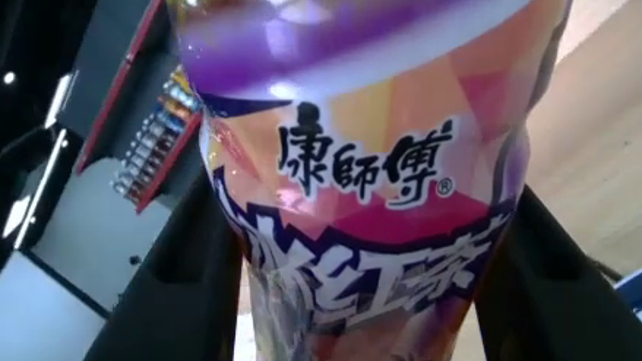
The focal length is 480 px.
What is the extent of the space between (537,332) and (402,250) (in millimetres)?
23

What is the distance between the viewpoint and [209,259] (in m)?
0.08

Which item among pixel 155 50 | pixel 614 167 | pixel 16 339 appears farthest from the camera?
pixel 155 50

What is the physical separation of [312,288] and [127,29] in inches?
82.31

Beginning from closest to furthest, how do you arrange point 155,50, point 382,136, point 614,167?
point 382,136 → point 614,167 → point 155,50

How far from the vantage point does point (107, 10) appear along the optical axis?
1.90 metres

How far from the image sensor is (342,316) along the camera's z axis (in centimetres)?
8.5

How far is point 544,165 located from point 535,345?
1.153 ft

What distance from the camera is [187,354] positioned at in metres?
0.07

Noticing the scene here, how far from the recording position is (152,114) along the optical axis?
1.99 meters

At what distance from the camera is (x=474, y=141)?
2.66 inches

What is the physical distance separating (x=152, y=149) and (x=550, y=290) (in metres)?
2.12

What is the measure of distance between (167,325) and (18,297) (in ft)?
2.39

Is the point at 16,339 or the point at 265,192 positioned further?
the point at 16,339

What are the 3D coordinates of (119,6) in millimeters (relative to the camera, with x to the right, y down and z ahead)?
(-818, -703, 1874)

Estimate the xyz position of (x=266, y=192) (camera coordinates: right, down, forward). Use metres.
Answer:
(-0.008, 0.002, 0.073)

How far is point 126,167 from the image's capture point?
6.867ft

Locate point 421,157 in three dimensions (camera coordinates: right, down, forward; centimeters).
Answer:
(1.4, -0.3, 6.7)

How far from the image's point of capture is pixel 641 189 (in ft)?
0.97

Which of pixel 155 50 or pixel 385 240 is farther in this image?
pixel 155 50

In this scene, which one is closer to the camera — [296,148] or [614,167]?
[296,148]

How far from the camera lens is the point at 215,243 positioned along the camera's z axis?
8.6 centimetres
